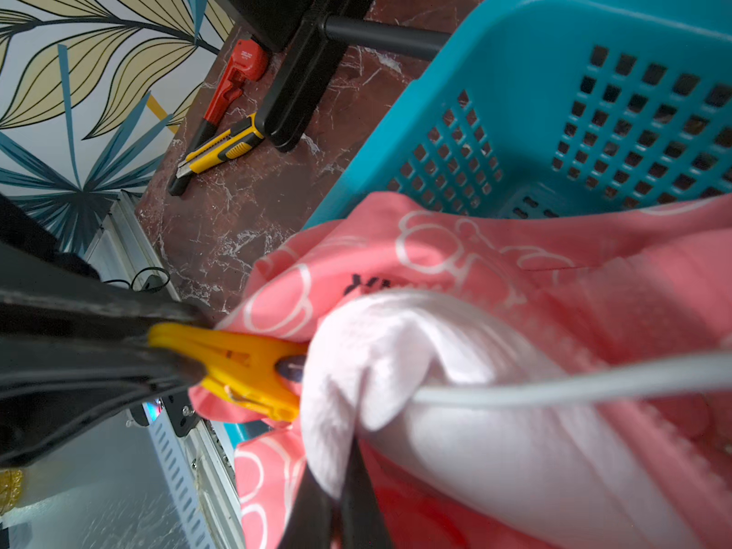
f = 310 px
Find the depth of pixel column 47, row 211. The depth is 44.1 centimetres.
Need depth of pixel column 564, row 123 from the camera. Looks like 17.8 centimetres.
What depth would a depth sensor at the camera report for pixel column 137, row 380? I'd say 7.4 centimetres.
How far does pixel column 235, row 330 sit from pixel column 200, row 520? approx 32.6 centimetres
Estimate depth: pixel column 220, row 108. Maybe 39.2 centimetres.
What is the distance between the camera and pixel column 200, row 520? Roughly 29.7 centimetres from the viewpoint.
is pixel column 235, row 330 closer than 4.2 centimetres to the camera no
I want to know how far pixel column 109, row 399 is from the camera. Somewhere near 8.0 centimetres.
